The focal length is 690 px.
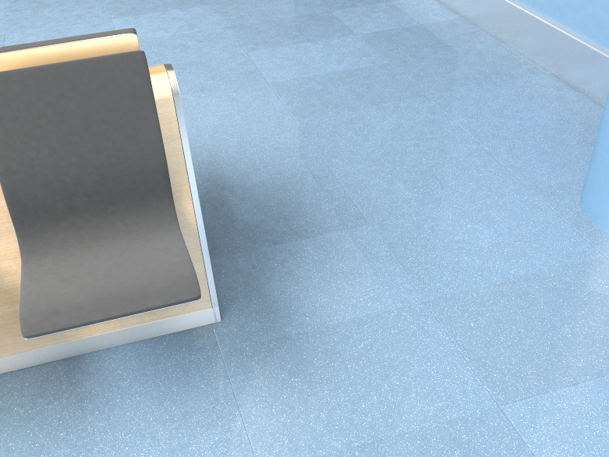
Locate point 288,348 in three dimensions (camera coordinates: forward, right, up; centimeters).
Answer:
(228, -5, -40)

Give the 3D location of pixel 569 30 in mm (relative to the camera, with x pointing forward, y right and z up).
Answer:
(3789, 1413, 1058)

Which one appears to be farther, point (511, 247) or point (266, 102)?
point (266, 102)

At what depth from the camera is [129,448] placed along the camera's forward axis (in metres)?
1.96

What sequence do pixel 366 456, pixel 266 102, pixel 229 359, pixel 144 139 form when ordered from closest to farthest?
pixel 366 456, pixel 144 139, pixel 229 359, pixel 266 102

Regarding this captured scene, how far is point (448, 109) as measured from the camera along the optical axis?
3634mm

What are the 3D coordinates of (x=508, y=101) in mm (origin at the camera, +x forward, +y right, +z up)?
(3686, 1062, 661)

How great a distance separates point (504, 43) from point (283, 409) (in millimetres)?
3093

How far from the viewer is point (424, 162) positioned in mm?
3210

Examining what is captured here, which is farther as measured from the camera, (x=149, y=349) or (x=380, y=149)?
(x=380, y=149)

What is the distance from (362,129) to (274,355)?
1584mm

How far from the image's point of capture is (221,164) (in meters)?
3.25

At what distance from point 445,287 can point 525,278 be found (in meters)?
0.30

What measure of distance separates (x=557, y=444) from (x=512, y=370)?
283 mm

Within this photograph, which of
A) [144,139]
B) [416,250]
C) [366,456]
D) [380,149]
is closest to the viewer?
[366,456]

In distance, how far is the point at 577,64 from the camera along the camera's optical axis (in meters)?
3.74

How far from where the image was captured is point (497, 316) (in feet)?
7.81

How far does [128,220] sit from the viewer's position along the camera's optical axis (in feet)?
7.10

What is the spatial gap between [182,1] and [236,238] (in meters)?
3.03

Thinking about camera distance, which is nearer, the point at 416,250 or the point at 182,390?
the point at 182,390

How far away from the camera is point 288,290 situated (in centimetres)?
251

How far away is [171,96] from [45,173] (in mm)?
450

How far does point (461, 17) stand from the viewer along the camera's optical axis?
471cm
